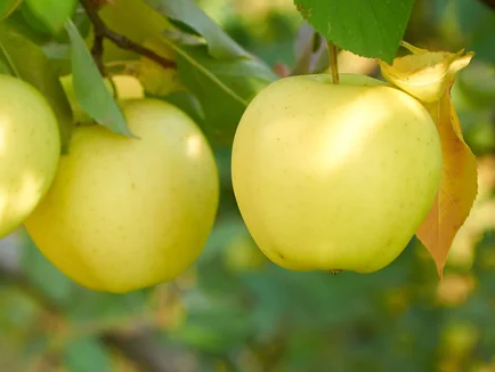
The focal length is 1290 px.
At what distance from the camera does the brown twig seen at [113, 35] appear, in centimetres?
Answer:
52.4 cm
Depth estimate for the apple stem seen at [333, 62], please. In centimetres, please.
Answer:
44.8 cm
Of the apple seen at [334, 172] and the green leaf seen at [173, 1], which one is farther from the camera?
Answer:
The green leaf
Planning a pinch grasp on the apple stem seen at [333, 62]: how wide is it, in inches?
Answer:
0.1 in
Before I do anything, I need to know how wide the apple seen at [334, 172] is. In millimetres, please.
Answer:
70 mm
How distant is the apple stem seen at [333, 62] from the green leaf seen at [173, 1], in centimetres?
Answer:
8.6 cm
